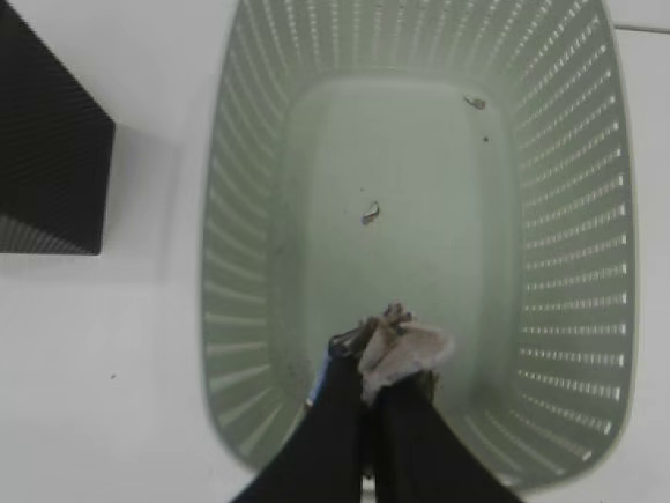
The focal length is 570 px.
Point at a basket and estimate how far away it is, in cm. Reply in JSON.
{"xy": [419, 153], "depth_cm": 30.7}
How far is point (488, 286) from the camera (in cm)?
29.3
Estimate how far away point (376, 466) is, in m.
0.11
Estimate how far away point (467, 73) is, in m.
0.31
